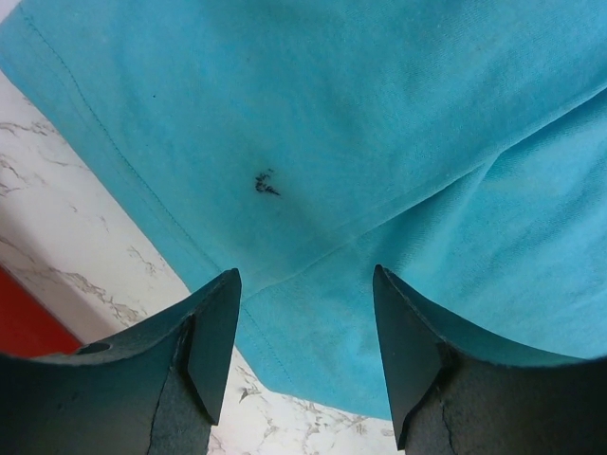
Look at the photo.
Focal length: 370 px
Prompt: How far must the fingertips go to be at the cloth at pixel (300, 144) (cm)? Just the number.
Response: 5.2

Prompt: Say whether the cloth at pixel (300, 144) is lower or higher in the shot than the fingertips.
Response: higher

